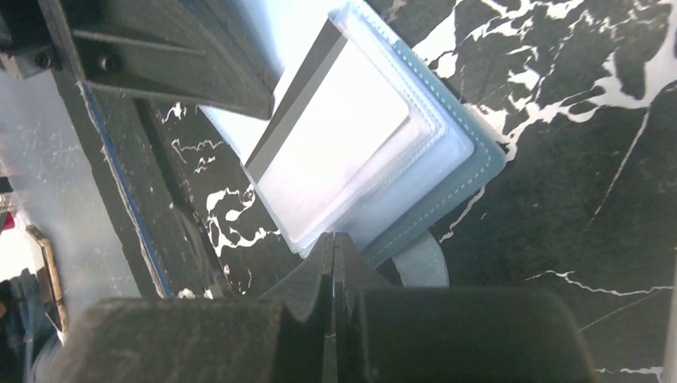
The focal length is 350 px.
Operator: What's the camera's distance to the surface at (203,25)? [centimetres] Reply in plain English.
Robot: In camera coordinates, the surface at (203,25) has a depth of 13 centimetres.
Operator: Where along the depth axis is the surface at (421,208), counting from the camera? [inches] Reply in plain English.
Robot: The z-distance from the camera to the surface at (421,208) is 5 inches.
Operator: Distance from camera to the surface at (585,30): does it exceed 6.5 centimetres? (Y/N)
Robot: Y
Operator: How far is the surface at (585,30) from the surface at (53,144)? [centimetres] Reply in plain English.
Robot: The 3D distance between the surface at (585,30) and the surface at (53,144) comes to 49 centimetres.
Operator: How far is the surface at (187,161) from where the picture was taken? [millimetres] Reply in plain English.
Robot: From where the picture was taken, the surface at (187,161) is about 230 millimetres away.
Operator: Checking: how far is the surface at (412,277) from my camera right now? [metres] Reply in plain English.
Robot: From the viewpoint of this photo, the surface at (412,277) is 0.14 metres away.
